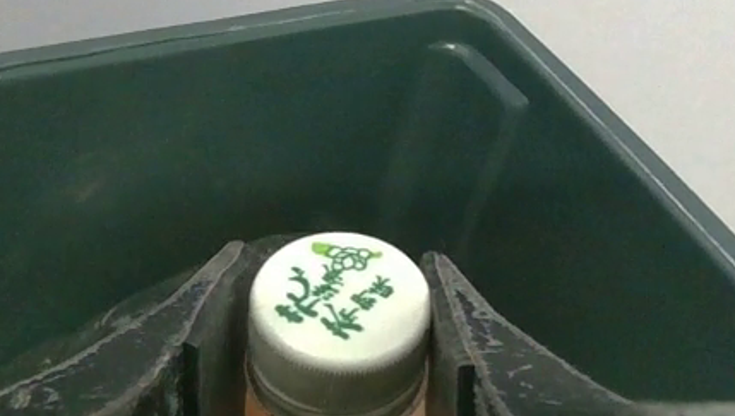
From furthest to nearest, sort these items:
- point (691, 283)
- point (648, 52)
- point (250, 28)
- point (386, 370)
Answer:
point (648, 52) > point (250, 28) > point (691, 283) > point (386, 370)

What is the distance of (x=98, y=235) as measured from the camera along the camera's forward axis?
25.5 cm

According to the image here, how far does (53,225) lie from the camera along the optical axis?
243mm

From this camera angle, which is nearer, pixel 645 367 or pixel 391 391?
pixel 391 391

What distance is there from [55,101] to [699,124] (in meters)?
0.343

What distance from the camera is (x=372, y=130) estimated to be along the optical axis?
0.857ft

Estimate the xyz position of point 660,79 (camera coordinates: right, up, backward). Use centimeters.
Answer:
(15.5, 6.8, -38.6)

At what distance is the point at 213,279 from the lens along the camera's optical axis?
0.402 ft

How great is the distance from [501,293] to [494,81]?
0.075 metres

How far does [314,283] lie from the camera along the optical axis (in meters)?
0.119

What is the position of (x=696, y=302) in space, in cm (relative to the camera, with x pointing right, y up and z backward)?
(8.7, -2.5, -19.5)

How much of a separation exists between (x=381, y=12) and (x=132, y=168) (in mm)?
94

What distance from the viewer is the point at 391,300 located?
118 millimetres

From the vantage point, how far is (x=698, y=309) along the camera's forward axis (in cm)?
19.5

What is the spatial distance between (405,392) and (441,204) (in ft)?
0.512

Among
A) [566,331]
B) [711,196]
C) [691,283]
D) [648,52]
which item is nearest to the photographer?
[691,283]

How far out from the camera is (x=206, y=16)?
0.343 meters

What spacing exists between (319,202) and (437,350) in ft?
0.555

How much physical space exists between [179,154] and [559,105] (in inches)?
4.81

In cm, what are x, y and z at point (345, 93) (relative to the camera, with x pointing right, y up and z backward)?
(-0.7, 3.8, -24.6)

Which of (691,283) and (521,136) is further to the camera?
(521,136)

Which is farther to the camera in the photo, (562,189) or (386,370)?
(562,189)

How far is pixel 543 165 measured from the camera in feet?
0.755
